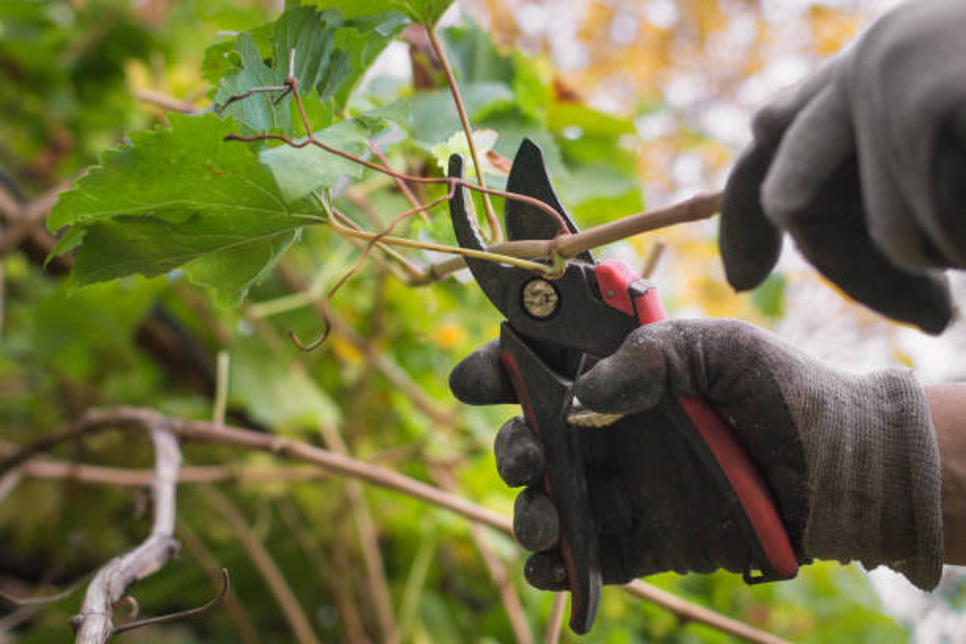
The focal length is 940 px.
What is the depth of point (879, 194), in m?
0.26
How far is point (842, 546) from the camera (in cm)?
37.4
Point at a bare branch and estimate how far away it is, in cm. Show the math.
Location: (594, 234)
Opposite edges: (426, 275), (720, 199)
Size in pixels = sqrt((720 - 426)^2 + (275 - 199)^2) = 304 px
Real size: about 10.1 cm
Distance from the camera = focal length * real size / size in pixels = 940 * 10.1 / 304 = 31.2 cm
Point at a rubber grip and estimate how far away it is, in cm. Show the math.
Location: (711, 431)
Opposite edges: (610, 261), (796, 573)
Size in pixels = sqrt((796 - 610)^2 + (573 - 261)^2) = 363 px
Real size: about 13.9 cm
Distance from the camera = focal length * real size / size in pixels = 940 * 13.9 / 363 = 36.0 cm
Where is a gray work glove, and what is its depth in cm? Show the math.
Location: (782, 425)
Opposite edges: (455, 392), (938, 472)
Size in pixels = sqrt((938 - 455)^2 + (472 - 392)^2) = 490 px
Real size: about 19.2 cm
Distance from the camera = focal length * real size / size in pixels = 940 * 19.2 / 490 = 36.8 cm
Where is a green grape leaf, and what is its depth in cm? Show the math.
Location: (180, 209)
Opposite edges: (51, 215), (319, 212)
Size in pixels = sqrt((319 - 51)^2 + (215 - 212)^2) = 268 px
Real size: about 10.0 cm
Distance from the camera = focal length * real size / size in pixels = 940 * 10.0 / 268 = 35.1 cm
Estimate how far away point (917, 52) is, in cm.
25.1
